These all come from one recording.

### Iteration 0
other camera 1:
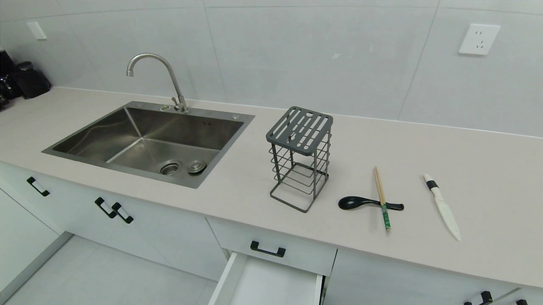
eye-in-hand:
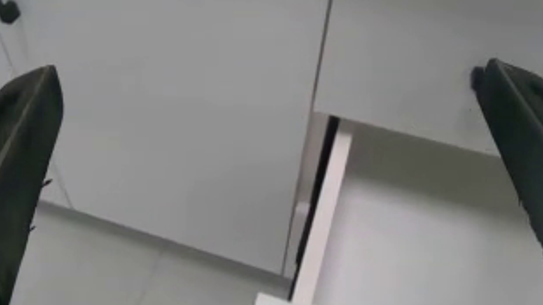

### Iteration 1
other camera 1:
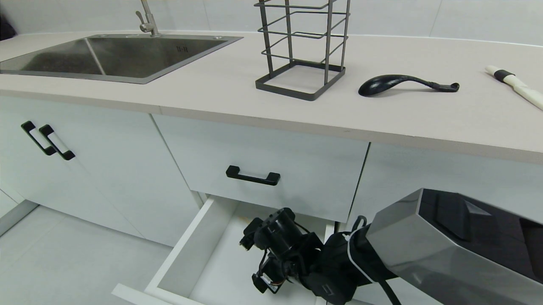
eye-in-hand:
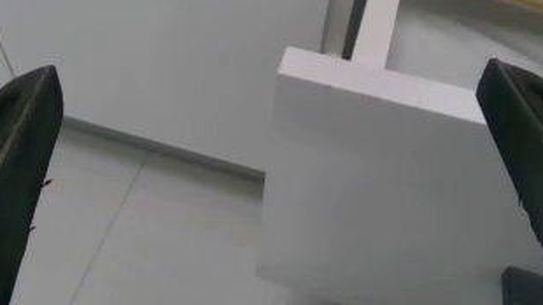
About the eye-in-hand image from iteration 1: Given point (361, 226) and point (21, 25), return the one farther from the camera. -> Farther: point (21, 25)
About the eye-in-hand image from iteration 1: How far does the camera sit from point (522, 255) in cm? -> 30.8 cm.
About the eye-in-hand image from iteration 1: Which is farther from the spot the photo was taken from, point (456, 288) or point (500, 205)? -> It would be point (456, 288).
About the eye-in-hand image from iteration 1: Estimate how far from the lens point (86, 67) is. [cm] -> 66.5 cm, roughly.
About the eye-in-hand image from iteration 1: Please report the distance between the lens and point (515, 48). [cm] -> Point (515, 48) sits about 51.8 cm away.
